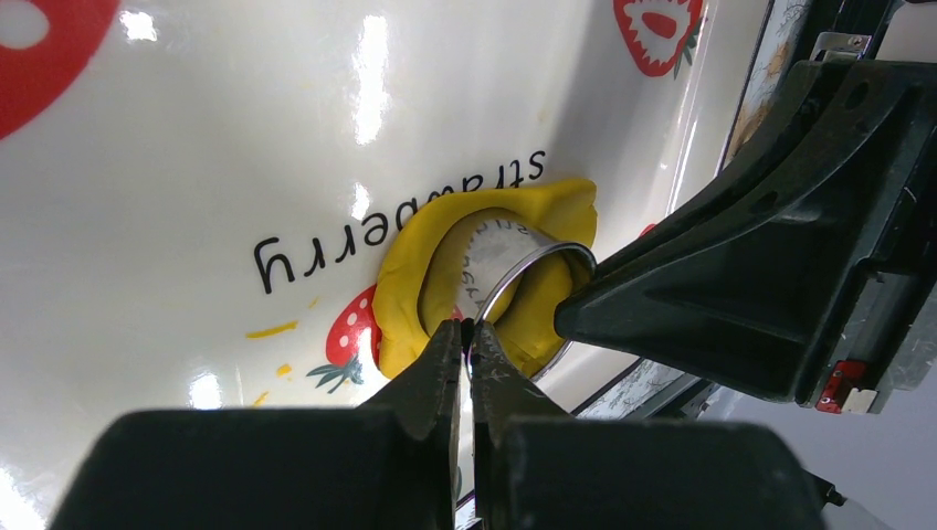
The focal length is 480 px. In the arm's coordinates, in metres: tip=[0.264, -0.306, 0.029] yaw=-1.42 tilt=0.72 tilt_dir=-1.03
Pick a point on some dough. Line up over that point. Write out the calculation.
Dough: pixel (403, 298)
Where the gripper would land: (434, 304)
Gap right in the picture: about -0.008 m
Gap up in the picture: about 0.004 m
Picture right, in the arm's axes = (cos(yaw), sin(yaw)) = (cos(-1.42), sin(-1.42)) = (0.150, -0.989)
Picture up, in the arm's axes = (-sin(yaw), cos(yaw)) = (0.989, 0.150)
Move = gap right * picture right + gap up * picture up = -0.008 * (0.150, -0.989) + 0.004 * (0.989, 0.150) = (0.003, 0.009) m
Goal = tip + move = (0.264, -0.306) + (0.003, 0.009) = (0.267, -0.297) m
Length of the move = sqrt(0.003^2 + 0.009^2) = 0.009 m
Lined up already (within 0.02 m)? 0.009 < 0.02, so yes
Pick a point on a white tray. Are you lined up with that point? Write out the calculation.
White tray: pixel (166, 144)
Where the gripper would land: (434, 304)
Gap right in the picture: about -0.057 m
Gap up in the picture: about 0.066 m
Picture right, in the arm's axes = (cos(yaw), sin(yaw)) = (cos(-1.42), sin(-1.42)) = (0.150, -0.989)
Picture up, in the arm's axes = (-sin(yaw), cos(yaw)) = (0.989, 0.150)
Move = gap right * picture right + gap up * picture up = -0.057 * (0.150, -0.989) + 0.066 * (0.989, 0.150) = (0.057, 0.066) m
Goal = tip + move = (0.264, -0.306) + (0.057, 0.066) = (0.321, -0.240) m
Length of the move = sqrt(0.057^2 + 0.066^2) = 0.087 m
Lined up (within 0.02 m)? 0.087 >= 0.02, so no
